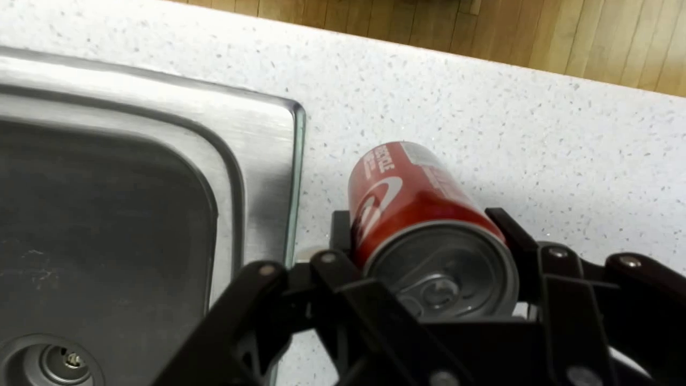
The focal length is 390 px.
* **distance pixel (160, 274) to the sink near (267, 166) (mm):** 210
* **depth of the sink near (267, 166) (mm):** 246
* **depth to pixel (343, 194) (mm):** 262
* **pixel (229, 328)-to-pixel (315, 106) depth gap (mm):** 155
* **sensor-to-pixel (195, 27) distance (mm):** 232
